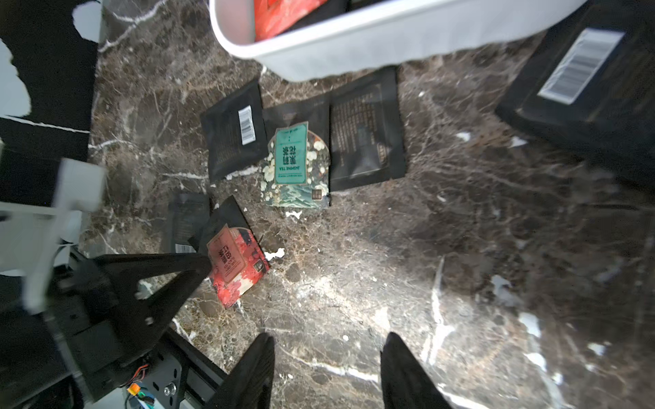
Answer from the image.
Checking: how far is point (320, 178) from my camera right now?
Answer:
Maybe 0.194 metres.
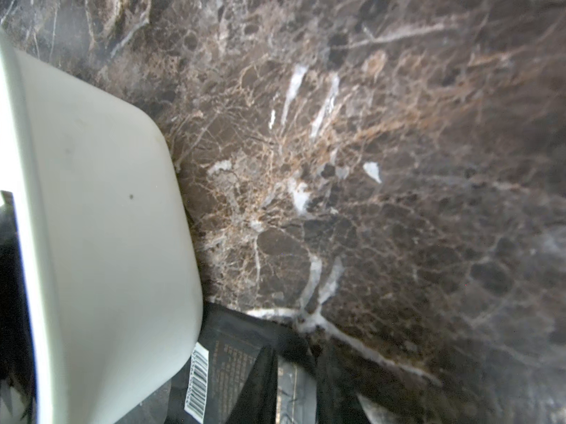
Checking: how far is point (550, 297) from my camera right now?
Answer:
Maybe 0.065 metres.
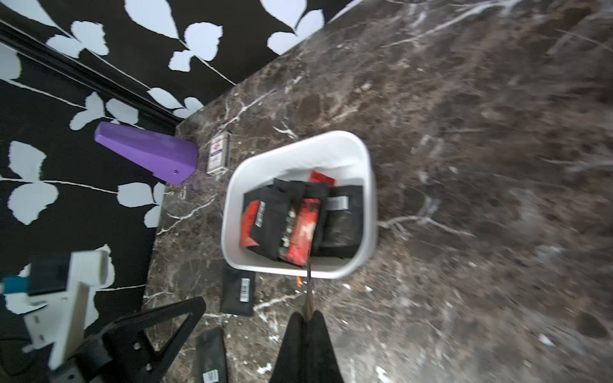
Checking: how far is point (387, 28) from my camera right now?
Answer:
Maybe 0.336 metres.
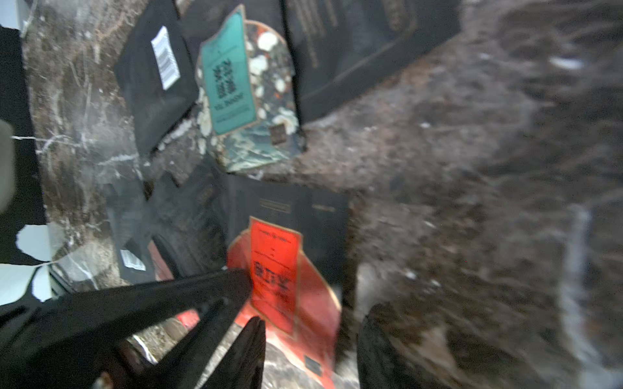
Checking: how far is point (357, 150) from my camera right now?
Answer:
Maybe 0.091 metres.
